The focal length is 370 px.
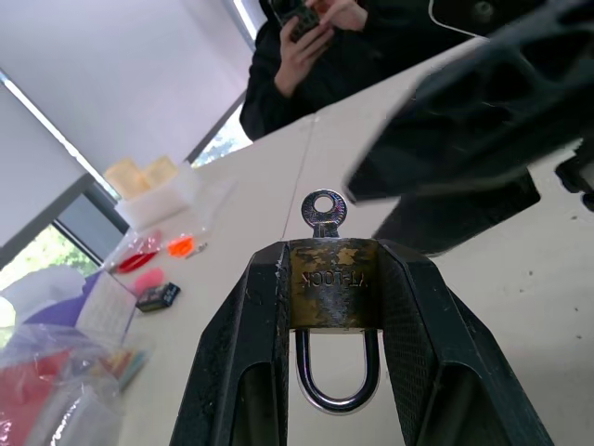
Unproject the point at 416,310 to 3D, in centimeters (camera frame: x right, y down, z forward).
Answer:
(2.1, 1.5, 6.5)

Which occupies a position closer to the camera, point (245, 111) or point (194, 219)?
point (194, 219)

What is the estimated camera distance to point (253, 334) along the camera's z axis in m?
0.06

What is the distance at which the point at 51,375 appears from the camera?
0.28 m

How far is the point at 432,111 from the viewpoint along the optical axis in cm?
8.6

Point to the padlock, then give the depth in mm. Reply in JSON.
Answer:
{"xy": [333, 282], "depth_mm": 94}

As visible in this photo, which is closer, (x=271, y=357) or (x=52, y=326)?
(x=271, y=357)

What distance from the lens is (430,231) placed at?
107 mm

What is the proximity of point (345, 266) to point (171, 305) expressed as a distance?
1.132 feet

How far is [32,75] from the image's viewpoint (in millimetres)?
821

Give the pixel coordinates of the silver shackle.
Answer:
[337, 371]

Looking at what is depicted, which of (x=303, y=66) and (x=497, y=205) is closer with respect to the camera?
(x=497, y=205)

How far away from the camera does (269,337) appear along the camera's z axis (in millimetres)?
62

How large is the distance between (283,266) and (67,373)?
289mm

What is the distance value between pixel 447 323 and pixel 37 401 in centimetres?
32.5

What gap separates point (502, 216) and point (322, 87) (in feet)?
2.78

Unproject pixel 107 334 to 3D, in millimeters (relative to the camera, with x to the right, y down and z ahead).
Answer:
(-173, 100, 329)

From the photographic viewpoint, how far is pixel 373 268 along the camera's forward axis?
94 millimetres

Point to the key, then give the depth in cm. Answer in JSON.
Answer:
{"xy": [324, 211], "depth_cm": 11.0}

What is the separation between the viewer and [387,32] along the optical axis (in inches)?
32.46
